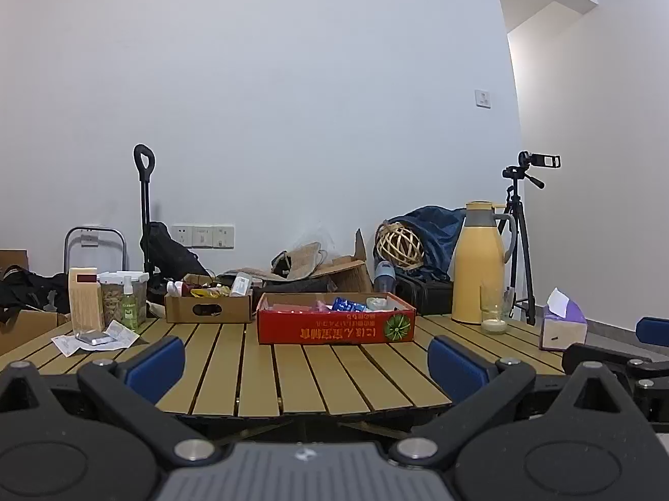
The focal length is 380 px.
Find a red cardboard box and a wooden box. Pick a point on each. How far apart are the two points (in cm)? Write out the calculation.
Red cardboard box: pixel (335, 327), depth ≈ 74.3 cm
Wooden box: pixel (85, 303), depth ≈ 74.2 cm
Difference in the image plane ≈ 55.2 cm
Depth difference = 74.3 - 74.2 = 0.1 cm
Distance = √(difference in the image plane² + depth difference²) = √(55.2² + 0.1²) = 55.2 cm
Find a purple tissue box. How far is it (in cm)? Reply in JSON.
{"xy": [563, 330], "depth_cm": 60.5}
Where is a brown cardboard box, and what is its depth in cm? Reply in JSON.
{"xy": [208, 306], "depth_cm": 90.3}
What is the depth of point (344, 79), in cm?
153.3
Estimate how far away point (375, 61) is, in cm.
154.8
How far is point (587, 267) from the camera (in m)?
2.120
